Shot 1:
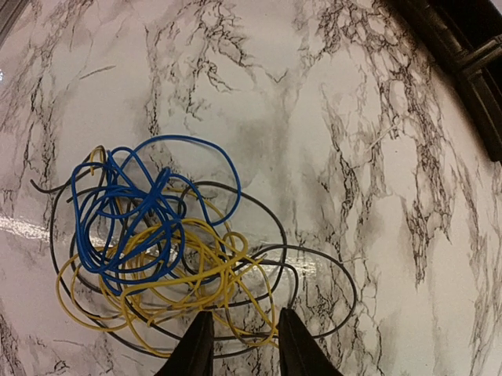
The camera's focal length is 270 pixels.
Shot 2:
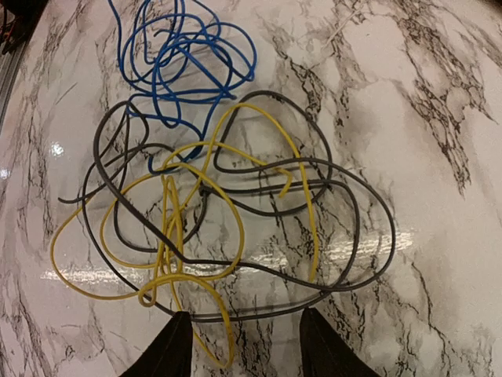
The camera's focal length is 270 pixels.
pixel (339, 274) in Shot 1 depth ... 16.5 cm
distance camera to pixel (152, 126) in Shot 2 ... 15.9 cm
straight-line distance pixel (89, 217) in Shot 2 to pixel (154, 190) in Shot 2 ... 5.2 cm
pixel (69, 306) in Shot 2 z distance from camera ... 14.5 cm
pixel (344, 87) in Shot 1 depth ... 19.9 cm
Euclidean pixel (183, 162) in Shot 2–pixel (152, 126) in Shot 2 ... 3.7 cm
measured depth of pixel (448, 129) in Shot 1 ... 21.7 cm
